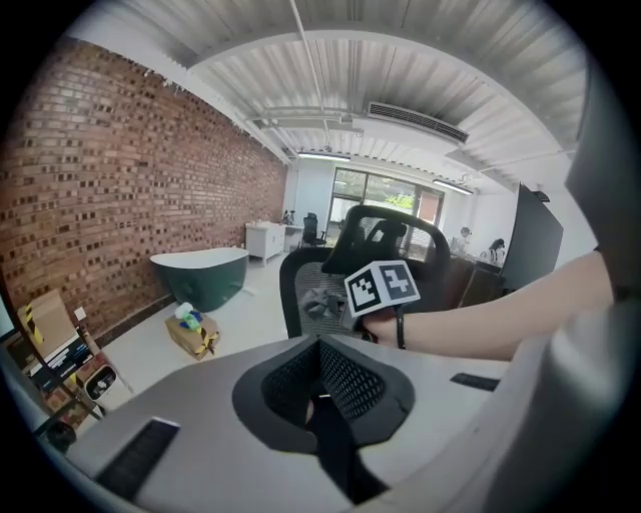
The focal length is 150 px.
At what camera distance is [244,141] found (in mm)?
2043

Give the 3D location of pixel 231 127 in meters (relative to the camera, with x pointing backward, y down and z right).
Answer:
(-1.646, -1.882, -1.294)

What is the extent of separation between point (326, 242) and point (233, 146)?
3.02 metres

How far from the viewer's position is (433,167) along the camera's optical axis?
9.484ft

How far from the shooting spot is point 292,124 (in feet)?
6.89

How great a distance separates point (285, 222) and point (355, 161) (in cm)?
246.4

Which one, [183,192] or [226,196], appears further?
[226,196]

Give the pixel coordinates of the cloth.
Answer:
[324,300]

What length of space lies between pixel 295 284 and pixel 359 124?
2.38 meters

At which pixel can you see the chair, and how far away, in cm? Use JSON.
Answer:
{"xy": [297, 292], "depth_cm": 36.6}

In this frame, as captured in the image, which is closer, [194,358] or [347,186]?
[194,358]

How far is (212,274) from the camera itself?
1290 mm

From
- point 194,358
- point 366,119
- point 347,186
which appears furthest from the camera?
point 347,186

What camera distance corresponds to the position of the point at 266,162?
2.91 meters

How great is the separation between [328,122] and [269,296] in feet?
9.42

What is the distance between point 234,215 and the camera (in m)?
2.31

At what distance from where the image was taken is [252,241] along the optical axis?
108.54 inches

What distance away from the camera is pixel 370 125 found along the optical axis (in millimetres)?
1642

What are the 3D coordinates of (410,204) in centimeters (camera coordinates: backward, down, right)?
(-390.3, -146.6, 262.7)
